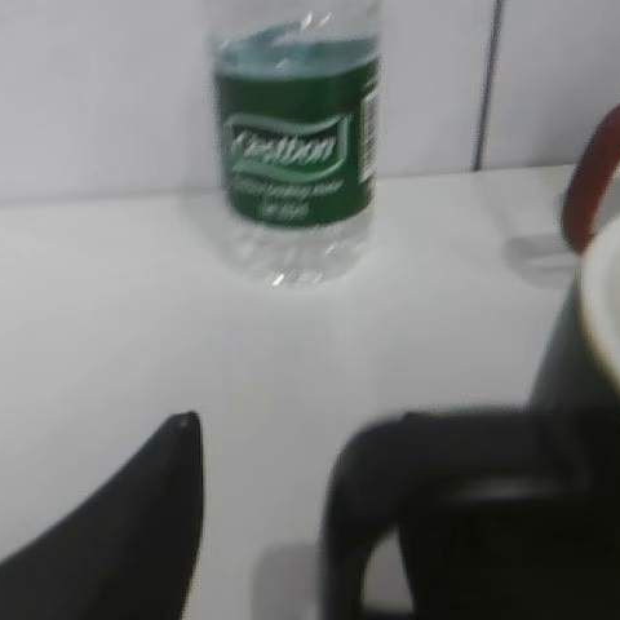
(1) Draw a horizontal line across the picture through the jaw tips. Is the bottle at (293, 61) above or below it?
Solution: The bottle at (293, 61) appears above the jaw tips in the picture.
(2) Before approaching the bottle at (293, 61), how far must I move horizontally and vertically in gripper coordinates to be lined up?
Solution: Move 0.1 centimeters left and 7.0 centimeters up.
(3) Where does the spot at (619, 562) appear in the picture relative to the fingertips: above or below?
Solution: In the picture, the spot at (619, 562) is below the fingertips.
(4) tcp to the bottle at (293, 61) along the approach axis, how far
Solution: 11.6 centimeters in the pointing direction.
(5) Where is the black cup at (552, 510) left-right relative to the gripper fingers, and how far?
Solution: 2.7 centimeters right.
